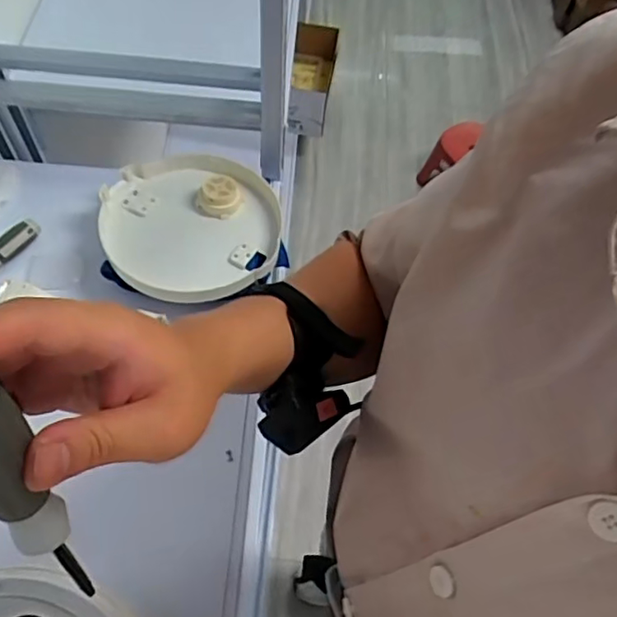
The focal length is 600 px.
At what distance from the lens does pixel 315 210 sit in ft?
6.635

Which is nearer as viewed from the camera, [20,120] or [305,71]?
[20,120]

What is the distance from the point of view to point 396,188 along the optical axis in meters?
2.207

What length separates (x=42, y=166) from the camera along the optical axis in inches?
32.16

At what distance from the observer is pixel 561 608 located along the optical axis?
236 mm

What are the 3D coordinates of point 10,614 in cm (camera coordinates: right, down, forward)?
(-18.5, 19.0, 37.2)

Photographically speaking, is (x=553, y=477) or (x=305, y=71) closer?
(x=553, y=477)

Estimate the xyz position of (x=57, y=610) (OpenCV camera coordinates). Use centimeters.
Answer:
(-15.5, 18.8, 37.2)

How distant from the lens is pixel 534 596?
249 mm

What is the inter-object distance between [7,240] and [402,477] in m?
0.577

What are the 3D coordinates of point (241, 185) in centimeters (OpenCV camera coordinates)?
(-8.3, -15.3, 74.7)

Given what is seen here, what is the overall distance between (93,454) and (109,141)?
697 millimetres

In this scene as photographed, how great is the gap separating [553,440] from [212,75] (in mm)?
663

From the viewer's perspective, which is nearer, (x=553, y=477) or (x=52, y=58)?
(x=553, y=477)

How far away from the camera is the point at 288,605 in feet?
4.634

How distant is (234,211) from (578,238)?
1.700 feet

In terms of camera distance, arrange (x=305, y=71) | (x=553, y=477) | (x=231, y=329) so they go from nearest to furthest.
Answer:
(x=553, y=477) < (x=231, y=329) < (x=305, y=71)

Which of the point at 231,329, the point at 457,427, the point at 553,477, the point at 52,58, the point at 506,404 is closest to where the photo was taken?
the point at 553,477

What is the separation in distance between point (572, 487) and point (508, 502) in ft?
0.119

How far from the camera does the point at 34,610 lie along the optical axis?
0.373m

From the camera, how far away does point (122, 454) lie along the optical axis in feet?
0.820

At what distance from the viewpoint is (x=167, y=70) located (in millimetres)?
766

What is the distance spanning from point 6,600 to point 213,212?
1.544 ft
